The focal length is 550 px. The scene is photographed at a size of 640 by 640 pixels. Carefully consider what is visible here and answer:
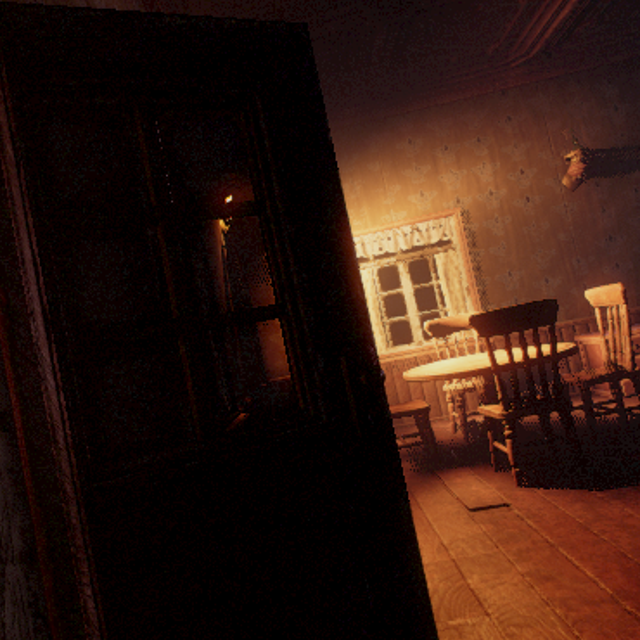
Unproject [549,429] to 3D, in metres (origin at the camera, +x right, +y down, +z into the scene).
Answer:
(1.67, 0.82, 4.36)

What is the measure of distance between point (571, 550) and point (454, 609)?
76cm

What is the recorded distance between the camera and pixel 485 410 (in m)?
4.22

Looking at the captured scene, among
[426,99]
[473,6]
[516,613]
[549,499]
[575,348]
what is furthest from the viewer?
[426,99]

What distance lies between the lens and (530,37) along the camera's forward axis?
20.4 feet

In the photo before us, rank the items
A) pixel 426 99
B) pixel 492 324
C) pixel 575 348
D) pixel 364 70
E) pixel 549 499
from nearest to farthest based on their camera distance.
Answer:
pixel 549 499 → pixel 492 324 → pixel 575 348 → pixel 364 70 → pixel 426 99

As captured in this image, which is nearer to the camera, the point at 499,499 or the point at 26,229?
the point at 26,229

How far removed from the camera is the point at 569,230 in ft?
22.9

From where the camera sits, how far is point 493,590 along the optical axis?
2.57 meters

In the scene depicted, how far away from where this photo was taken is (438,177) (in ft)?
22.9

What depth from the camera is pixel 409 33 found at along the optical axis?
548 cm

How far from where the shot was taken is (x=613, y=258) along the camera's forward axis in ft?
22.9

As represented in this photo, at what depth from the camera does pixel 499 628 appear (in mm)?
2255

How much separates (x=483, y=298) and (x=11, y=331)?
6412 millimetres

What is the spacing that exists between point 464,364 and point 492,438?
0.72 meters

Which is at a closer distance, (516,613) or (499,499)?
(516,613)

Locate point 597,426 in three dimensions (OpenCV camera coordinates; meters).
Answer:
(2.42, 0.94, 5.24)

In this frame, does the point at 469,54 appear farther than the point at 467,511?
Yes

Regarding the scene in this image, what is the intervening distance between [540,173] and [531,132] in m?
0.52

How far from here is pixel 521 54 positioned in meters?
6.61

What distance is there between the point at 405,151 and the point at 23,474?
6598 mm

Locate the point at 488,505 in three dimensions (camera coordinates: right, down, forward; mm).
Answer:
(1025, 1159, 3600)

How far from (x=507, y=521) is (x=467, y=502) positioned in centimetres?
39
